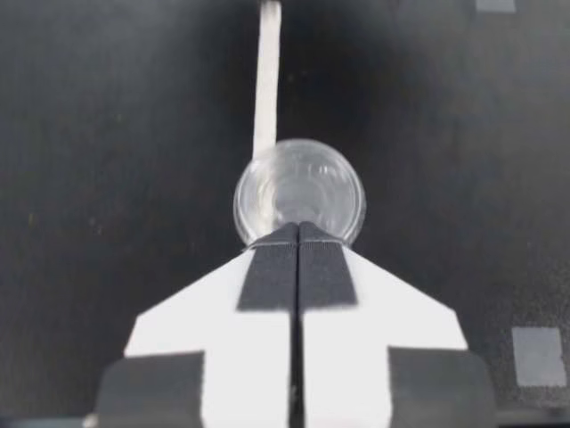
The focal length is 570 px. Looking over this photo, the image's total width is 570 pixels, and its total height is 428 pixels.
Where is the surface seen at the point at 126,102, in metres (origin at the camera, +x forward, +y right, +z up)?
(0.240, -0.074, 0.046)

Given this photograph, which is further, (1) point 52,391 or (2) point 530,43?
(2) point 530,43

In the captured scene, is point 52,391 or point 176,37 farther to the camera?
point 176,37

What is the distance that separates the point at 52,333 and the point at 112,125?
0.086m

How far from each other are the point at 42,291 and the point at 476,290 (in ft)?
0.539

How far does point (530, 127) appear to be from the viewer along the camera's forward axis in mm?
241

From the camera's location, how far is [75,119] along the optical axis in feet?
0.776

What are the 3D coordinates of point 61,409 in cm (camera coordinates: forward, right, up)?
(20.0, -8.5, -7.0)

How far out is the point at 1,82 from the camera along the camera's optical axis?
0.242m

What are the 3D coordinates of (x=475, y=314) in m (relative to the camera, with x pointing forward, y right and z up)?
(0.215, 0.065, -0.039)

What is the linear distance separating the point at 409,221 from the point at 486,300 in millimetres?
42

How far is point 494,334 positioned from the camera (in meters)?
0.212

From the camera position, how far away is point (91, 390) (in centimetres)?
20.2

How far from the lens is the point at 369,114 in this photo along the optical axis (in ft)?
0.791

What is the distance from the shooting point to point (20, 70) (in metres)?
0.244

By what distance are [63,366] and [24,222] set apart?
59 millimetres

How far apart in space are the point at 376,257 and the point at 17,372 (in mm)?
138

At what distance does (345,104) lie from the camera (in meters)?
0.242

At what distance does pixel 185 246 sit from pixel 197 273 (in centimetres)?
1.2

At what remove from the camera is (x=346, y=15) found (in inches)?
10.13
